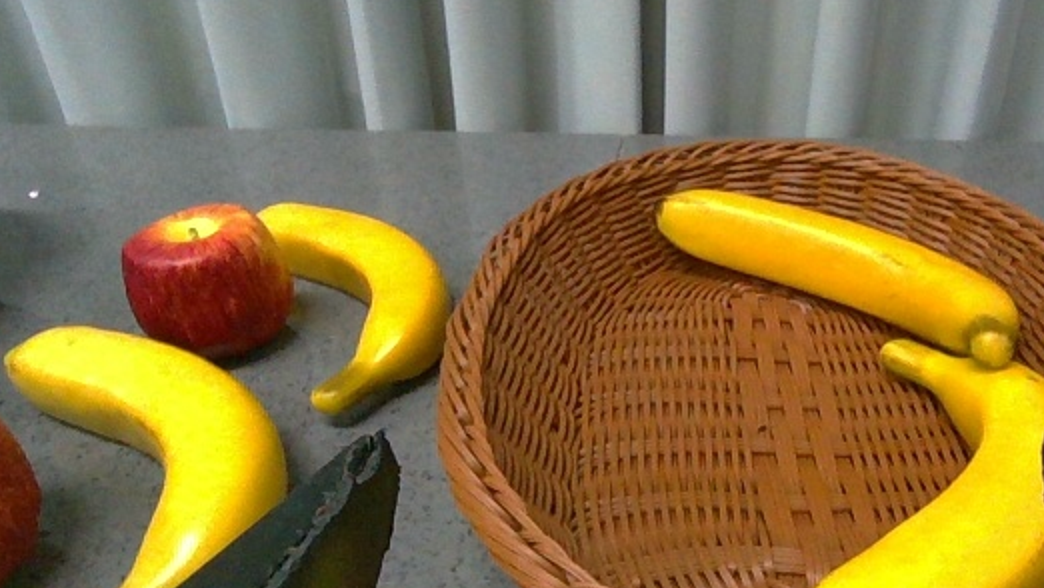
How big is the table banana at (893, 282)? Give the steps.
True span ≈ 17.9 cm
Opposite edges: (669, 198), (1017, 329)
Span in the image = √((1017 - 669)² + (329 - 198)²) = 372 px
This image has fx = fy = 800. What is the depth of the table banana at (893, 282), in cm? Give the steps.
Distance = focal length · true span / span in the image = 800 · 17.9 / 372 = 38.5 cm
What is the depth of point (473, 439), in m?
0.238
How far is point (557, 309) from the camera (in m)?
0.366
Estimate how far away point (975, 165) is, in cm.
61.2
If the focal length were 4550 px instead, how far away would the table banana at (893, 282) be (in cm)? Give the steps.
Distance = focal length · true span / span in the image = 4550 · 17.9 / 372 = 218.9 cm
